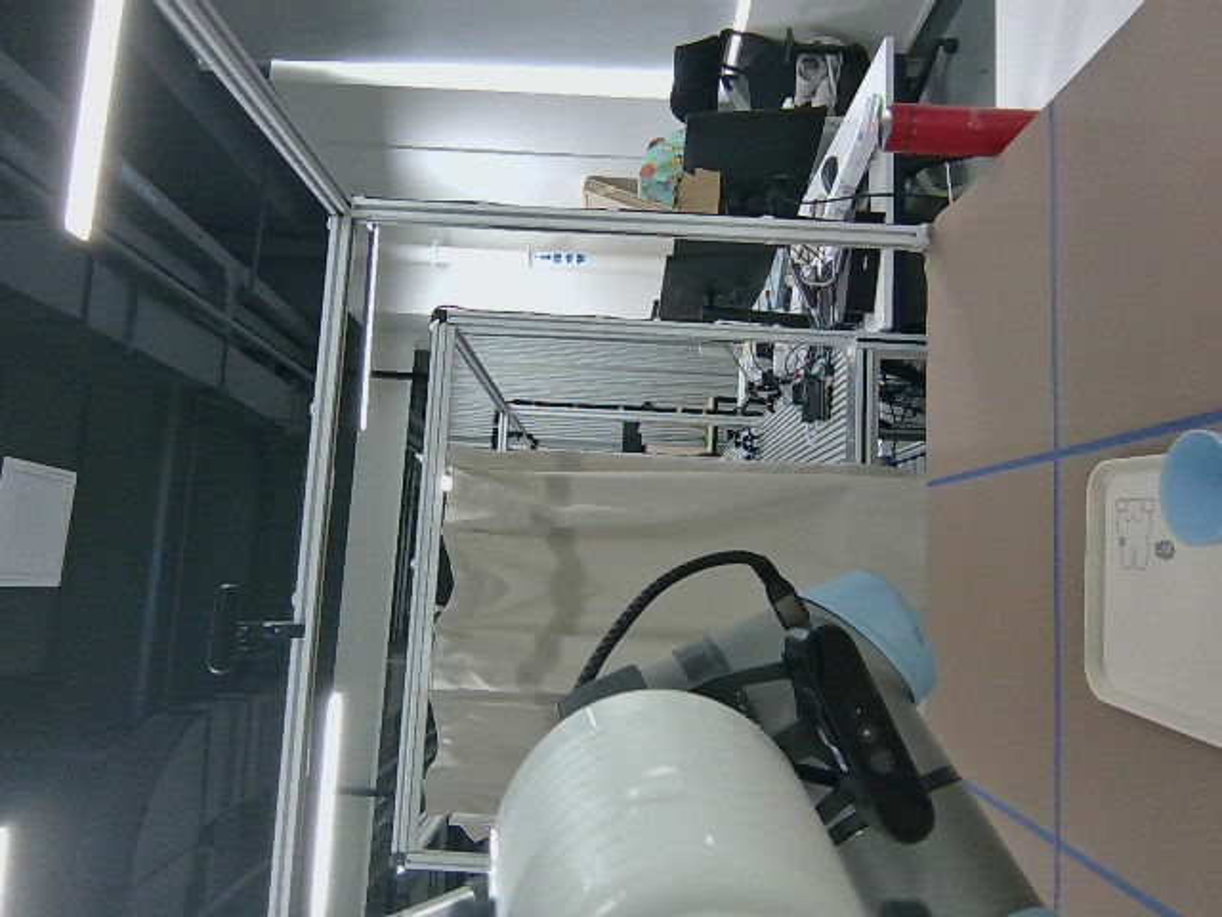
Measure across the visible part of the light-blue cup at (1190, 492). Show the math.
True span ≈ 7.4 cm
Endpoints: (1190, 432), (1190, 543)
Span in the image = 543 - 432 = 111 px
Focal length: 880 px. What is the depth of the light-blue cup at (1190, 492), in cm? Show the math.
Distance from the camera = focal length * true span / span in the image = 880 * 7.4 / 111 = 58.7 cm
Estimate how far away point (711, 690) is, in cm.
37.8
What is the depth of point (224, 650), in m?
1.250
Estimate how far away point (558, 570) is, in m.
1.918
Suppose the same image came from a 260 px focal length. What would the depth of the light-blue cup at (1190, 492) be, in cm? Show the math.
Distance from the camera = focal length * true span / span in the image = 260 * 7.4 / 111 = 17.3 cm
